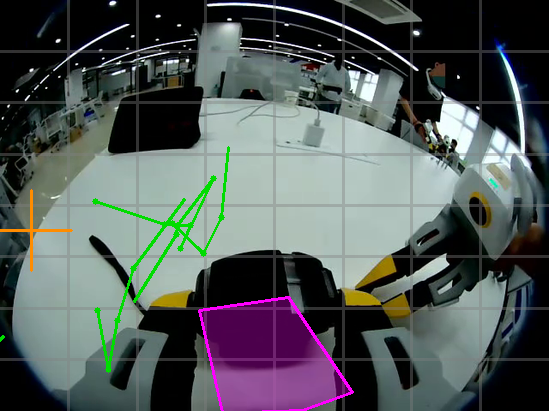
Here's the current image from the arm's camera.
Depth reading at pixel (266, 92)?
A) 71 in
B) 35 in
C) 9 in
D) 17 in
B

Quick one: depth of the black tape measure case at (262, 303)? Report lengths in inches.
3 in

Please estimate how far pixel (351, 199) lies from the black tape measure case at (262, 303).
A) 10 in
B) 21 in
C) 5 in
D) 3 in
A

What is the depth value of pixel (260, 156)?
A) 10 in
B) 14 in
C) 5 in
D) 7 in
B

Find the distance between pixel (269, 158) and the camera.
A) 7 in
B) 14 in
B

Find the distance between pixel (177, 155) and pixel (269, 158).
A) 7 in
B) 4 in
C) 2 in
A

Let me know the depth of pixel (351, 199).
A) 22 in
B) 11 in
B

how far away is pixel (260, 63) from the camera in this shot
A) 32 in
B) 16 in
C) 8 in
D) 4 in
A

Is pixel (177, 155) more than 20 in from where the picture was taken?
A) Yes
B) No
B

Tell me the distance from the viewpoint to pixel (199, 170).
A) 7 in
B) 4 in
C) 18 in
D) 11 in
D

